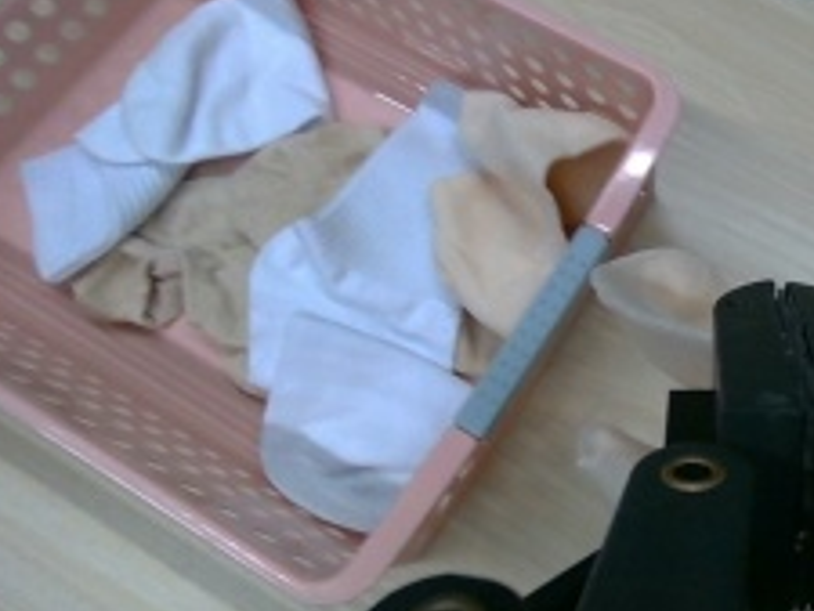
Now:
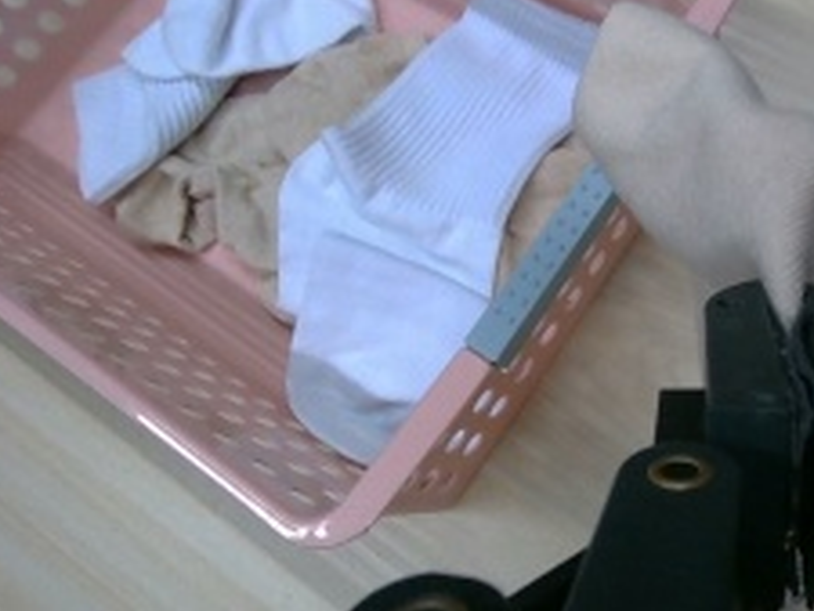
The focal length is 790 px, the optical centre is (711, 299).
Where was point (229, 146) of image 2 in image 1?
[189, 227]
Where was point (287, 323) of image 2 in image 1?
[257, 396]
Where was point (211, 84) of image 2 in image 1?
[171, 169]
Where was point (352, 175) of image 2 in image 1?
[324, 259]
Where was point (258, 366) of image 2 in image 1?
[230, 438]
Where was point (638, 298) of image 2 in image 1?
[584, 366]
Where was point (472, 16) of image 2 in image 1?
[425, 110]
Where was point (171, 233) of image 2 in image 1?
[134, 311]
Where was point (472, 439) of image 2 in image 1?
[441, 498]
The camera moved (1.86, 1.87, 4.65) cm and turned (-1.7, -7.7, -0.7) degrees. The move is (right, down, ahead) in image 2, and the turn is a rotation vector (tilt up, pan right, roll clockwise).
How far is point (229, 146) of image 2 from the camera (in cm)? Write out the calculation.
In image 1: (189, 227)
Lens distortion: small
With the camera's turn undone = (189, 227) rotated by (1.7, 7.7, 0.7) degrees = (330, 204)
Shift in x = 330 - 229 = 101 px
Pixels from centre = 330 - 711 = -381 px
Depth = (focal length * move right - pixels from centre * move ahead) / shift = (790 * 1.86 - (-381) * 4.65) / 101 = (1469.4 - (-1771.65)) / 101 = 3241.05 / 101 = 32.1 cm
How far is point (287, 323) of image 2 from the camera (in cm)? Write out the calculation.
In image 1: (257, 396)
Lens distortion: small
With the camera's turn undone = (257, 396) rotated by (1.7, 7.7, 0.7) degrees = (389, 362)
Shift in x = 389 - 287 = 102 px
Pixels from centre = 389 - 711 = -322 px
Depth = (focal length * move right - pixels from centre * move ahead) / shift = (790 * 1.86 - (-322) * 4.65) / 102 = (1469.4 - (-1497.3)) / 102 = 2966.7 / 102 = 29.1 cm
